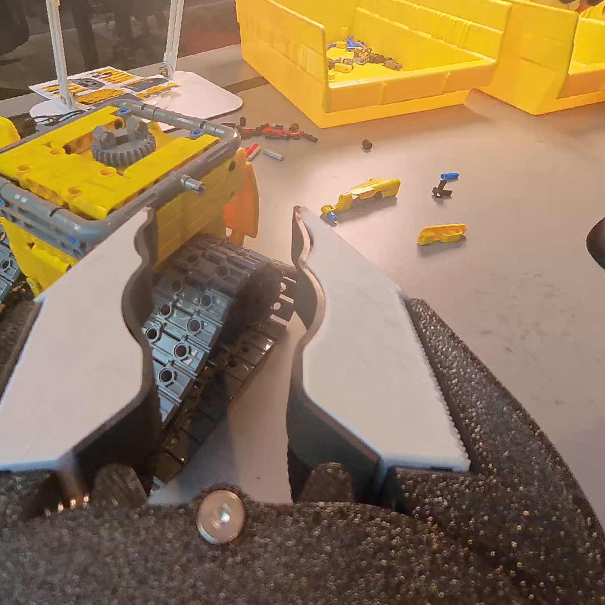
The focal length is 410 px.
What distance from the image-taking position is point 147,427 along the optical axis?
71 mm

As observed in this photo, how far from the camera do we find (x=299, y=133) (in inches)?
16.51

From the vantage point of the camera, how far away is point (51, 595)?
45 mm

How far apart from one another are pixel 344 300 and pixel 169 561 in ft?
0.203

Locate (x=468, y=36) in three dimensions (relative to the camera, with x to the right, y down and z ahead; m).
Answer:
(0.181, -0.304, 0.470)

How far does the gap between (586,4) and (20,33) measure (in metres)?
2.117

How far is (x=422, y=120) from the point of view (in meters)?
0.465

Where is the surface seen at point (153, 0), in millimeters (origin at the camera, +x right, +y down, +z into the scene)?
(-673, -1373, 1625)

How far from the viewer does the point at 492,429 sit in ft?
0.250

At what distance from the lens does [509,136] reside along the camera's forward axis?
0.448m

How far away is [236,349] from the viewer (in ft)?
0.762

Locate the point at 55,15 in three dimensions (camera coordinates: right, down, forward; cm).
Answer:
(-23.2, -27.1, 32.4)

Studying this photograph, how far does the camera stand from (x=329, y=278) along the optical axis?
10.3cm

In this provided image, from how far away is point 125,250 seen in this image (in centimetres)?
10.2

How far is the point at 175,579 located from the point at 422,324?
6.6 cm
